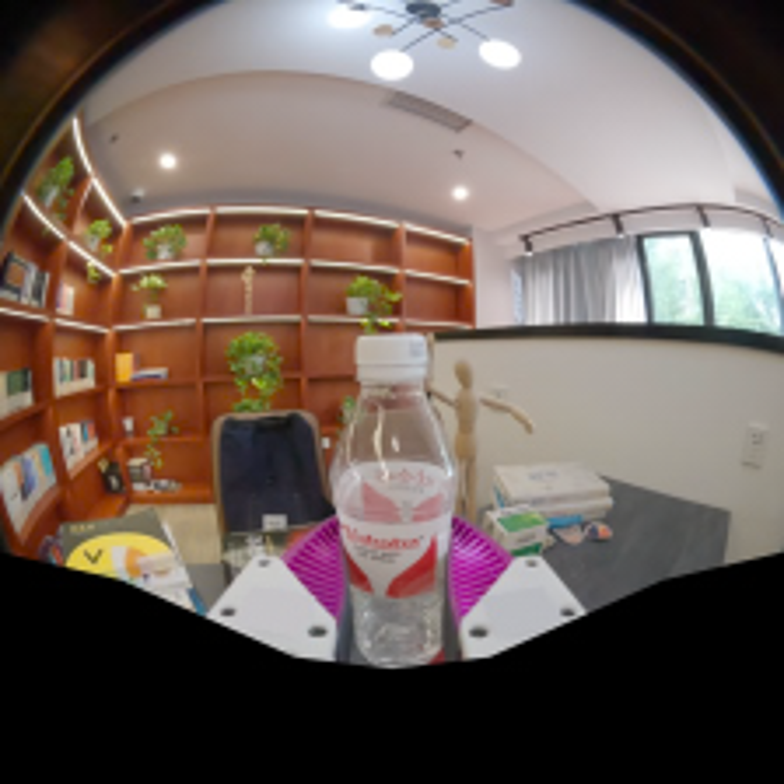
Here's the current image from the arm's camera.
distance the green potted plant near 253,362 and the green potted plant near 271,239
~92.6 centimetres.
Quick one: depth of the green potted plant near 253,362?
~195.9 centimetres.
